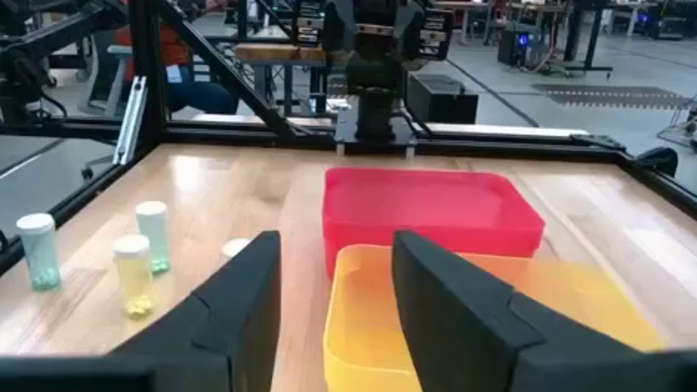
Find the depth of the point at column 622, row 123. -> Approximately 354 cm.
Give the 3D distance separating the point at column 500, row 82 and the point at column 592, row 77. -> Approximately 109 cm.
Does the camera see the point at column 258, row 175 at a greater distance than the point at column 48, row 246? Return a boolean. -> True
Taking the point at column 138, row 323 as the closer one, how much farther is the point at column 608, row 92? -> Approximately 385 cm.
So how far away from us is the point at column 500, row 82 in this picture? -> Approximately 424 cm.
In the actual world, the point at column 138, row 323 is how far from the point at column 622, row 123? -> Approximately 386 cm.
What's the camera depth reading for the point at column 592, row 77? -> Approximately 469 cm.
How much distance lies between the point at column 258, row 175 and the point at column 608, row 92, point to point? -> Approximately 432 cm.
